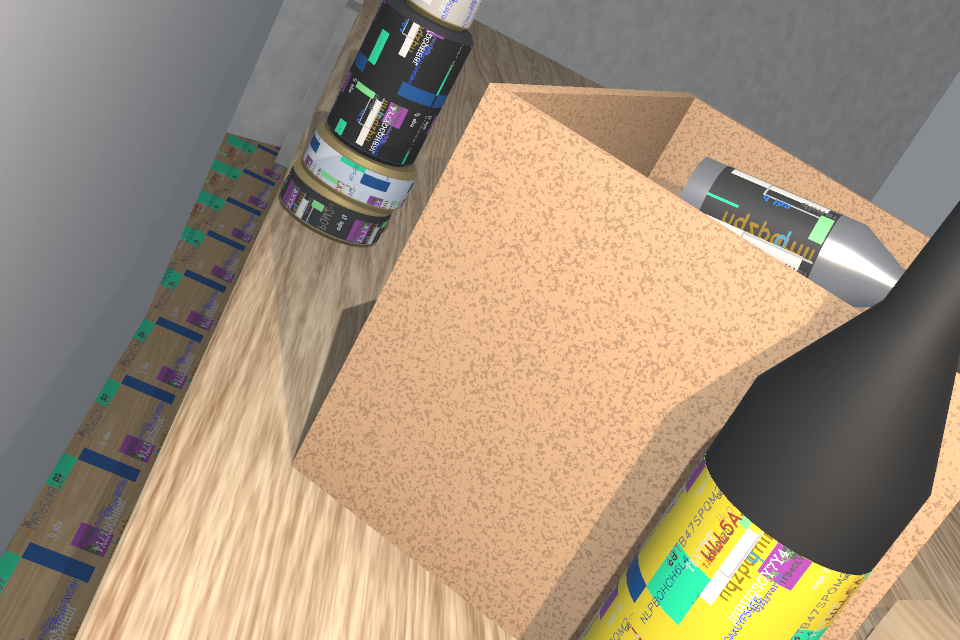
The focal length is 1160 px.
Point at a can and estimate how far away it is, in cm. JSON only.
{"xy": [356, 173], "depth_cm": 85.7}
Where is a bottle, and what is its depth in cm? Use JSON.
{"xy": [796, 232], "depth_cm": 70.3}
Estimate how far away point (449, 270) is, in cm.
53.8
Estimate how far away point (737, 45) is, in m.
4.622
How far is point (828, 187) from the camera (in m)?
0.823
